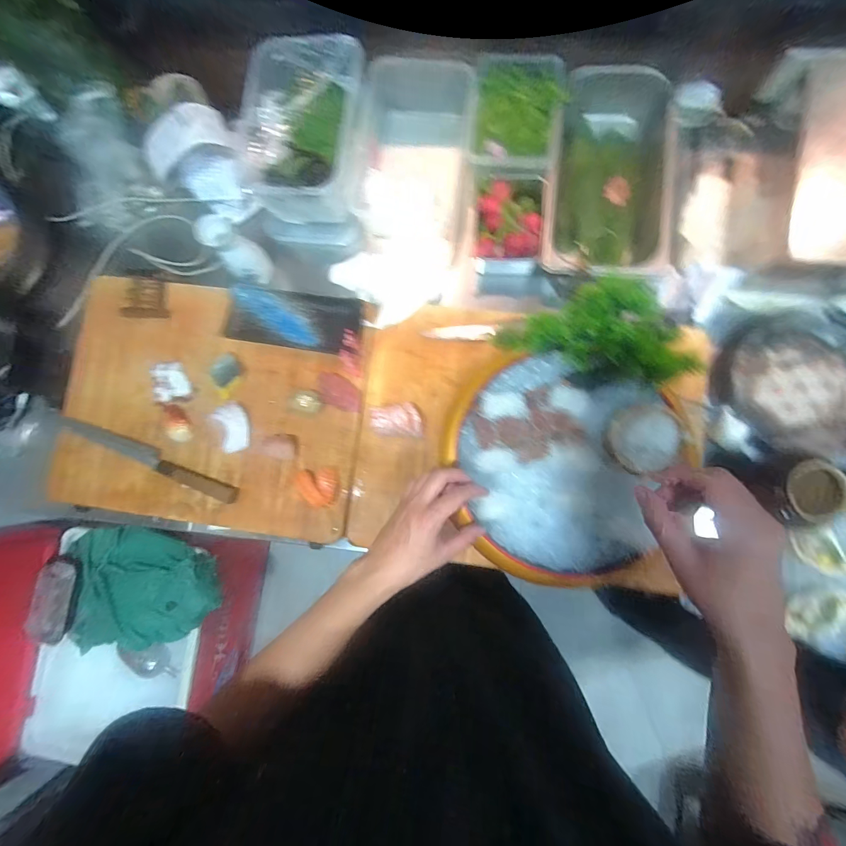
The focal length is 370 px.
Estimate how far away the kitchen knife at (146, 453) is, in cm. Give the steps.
Edge pixels: (56, 415), (236, 499)
Real size parallel to the image plane: about 30.6 cm
Size in pixels = sqrt((236 - 56)^2 + (499 - 415)^2) = 199 px
Distance from the camera = focal length * real size / size in pixels = 370 * 30.6 / 199 = 56.9 cm
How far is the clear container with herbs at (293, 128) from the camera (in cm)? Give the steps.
Edge pixels: (313, 34), (294, 222)
Real size parallel to the image plane: about 29.8 cm
Size in pixels = sqrt((313 - 294)^2 + (222 - 34)^2) = 189 px
Distance from the camera = focal length * real size / size in pixels = 370 * 29.8 / 189 = 58.3 cm
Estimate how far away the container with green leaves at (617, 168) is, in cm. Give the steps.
Edge pixels: (614, 65), (602, 270)
Real size parallel to the image plane: about 31.2 cm
Size in pixels = sqrt((614 - 602)^2 + (270 - 65)^2) = 205 px
Distance from the camera = focal length * real size / size in pixels = 370 * 31.2 / 205 = 56.3 cm
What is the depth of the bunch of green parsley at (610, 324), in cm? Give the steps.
Edge pixels: (495, 336), (678, 335)
Real size parallel to the image plane: about 21.3 cm
Size in pixels = sqrt((678 - 495)^2 + (336 - 335)^2) = 183 px
Distance from the camera = focal length * real size / size in pixels = 370 * 21.3 / 183 = 43.1 cm
